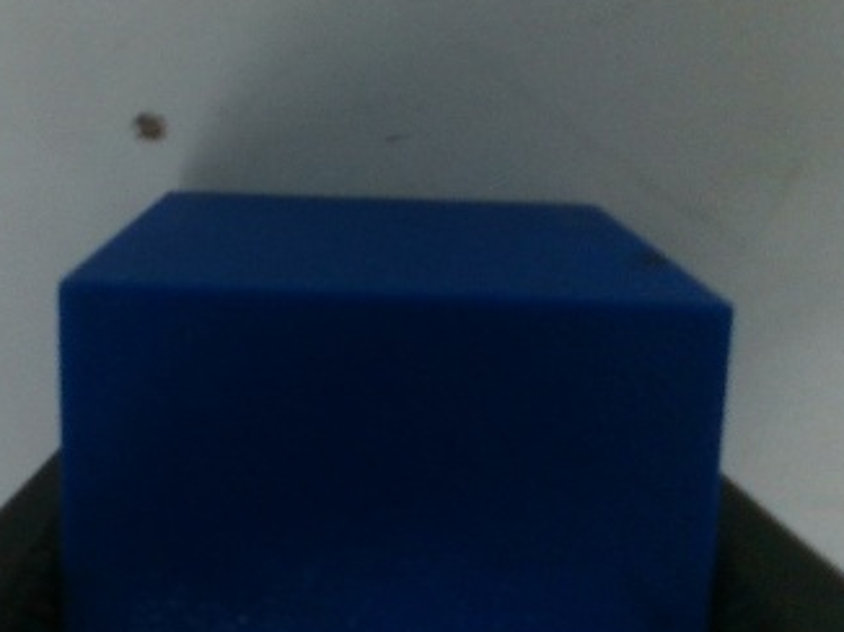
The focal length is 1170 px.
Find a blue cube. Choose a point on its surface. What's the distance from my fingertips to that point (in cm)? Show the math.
Where the fingertips would meet: pixel (368, 550), depth ≈ 11.9 cm
Blue cube: pixel (394, 451), depth ≈ 9.9 cm
Forward = object depth - fingertip depth = 9.9 - 11.9 = -2.0 cm
Right of the fingertips ≈ 0.1 cm
Down from the fingertips ≈ -1.4 cm
Distance = √(forward² + right² + down²) = √((-2.0)² + 0.1² + (-1.4)²) = 2.4 cm
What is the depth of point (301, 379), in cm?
9.9
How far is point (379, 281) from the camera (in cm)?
10.2
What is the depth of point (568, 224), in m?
0.14
